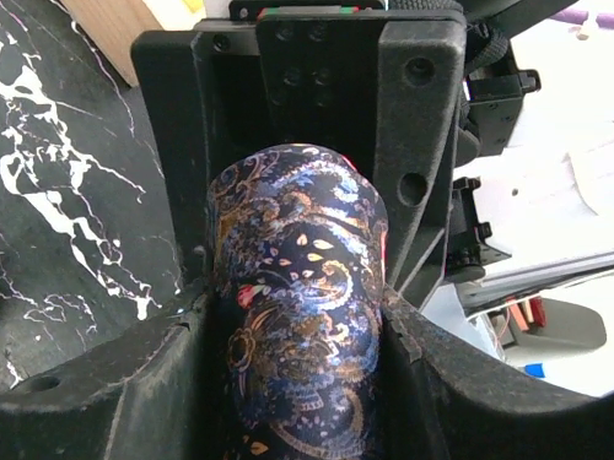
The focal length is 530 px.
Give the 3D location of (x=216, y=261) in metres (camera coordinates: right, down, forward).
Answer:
(-0.020, 0.007, 0.120)

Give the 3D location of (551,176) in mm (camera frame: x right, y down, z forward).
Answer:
(197, -43, 426)

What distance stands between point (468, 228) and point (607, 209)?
4.27 inches

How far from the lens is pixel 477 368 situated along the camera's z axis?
3.22 inches

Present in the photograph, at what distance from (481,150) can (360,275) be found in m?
0.22

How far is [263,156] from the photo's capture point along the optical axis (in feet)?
0.40

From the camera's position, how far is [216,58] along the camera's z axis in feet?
0.51

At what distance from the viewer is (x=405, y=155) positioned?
5.83 inches

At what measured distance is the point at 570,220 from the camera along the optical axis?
0.42 meters

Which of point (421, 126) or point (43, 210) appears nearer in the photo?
point (421, 126)

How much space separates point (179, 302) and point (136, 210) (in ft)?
0.72

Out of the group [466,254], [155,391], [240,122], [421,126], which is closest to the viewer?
[155,391]

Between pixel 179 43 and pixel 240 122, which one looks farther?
pixel 240 122

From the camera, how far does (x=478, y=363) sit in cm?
8.5

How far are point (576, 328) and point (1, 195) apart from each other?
329.3cm

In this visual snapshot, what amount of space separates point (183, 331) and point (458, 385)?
52 millimetres

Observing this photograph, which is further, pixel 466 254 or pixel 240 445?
pixel 466 254

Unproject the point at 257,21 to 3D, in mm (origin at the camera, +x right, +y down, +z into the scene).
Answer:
(-14, -59, 149)

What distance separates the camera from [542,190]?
1.418 ft

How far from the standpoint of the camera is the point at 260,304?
0.10m

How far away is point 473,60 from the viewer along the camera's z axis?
24.4 cm

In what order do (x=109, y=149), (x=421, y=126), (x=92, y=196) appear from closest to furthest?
(x=421, y=126) → (x=92, y=196) → (x=109, y=149)

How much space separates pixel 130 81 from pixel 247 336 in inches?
11.24
